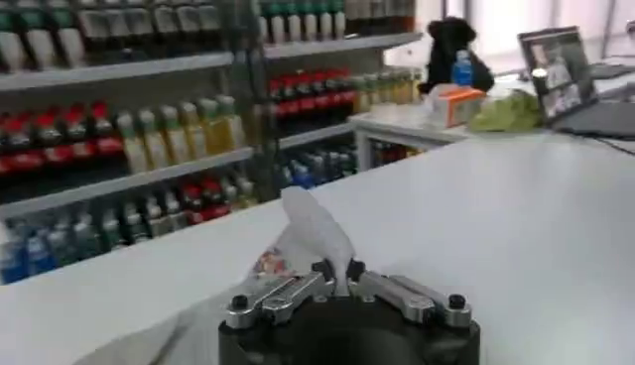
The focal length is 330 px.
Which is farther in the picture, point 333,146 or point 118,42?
point 333,146

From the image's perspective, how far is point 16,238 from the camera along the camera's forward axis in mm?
1132

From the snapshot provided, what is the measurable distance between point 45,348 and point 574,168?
31.33 inches

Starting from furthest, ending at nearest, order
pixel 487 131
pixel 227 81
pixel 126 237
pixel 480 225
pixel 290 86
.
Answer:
pixel 227 81, pixel 290 86, pixel 126 237, pixel 487 131, pixel 480 225

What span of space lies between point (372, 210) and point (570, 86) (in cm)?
79.3

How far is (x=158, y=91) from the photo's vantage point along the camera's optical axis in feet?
4.56

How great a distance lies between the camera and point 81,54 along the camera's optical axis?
1010 millimetres

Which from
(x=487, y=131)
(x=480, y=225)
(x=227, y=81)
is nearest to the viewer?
(x=480, y=225)

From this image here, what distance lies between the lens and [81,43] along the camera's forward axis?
3.300 feet

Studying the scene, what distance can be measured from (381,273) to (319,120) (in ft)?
3.84

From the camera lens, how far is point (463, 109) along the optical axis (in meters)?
0.96

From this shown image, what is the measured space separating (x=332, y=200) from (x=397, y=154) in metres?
1.20

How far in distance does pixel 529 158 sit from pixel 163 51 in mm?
1160

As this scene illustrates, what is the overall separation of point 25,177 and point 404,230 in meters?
1.17

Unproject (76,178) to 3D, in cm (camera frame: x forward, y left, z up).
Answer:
(106.6, 79.4, 2.8)

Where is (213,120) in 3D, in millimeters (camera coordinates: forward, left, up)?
(1236, 396, 250)

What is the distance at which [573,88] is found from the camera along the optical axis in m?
0.91

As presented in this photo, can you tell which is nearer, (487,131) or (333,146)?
(487,131)

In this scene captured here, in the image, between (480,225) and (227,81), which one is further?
(227,81)

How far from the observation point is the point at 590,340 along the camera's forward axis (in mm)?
258

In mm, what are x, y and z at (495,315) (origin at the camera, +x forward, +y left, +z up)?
(291, -159, -116)

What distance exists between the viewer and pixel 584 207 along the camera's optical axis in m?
0.45

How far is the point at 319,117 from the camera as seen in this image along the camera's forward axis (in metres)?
1.46
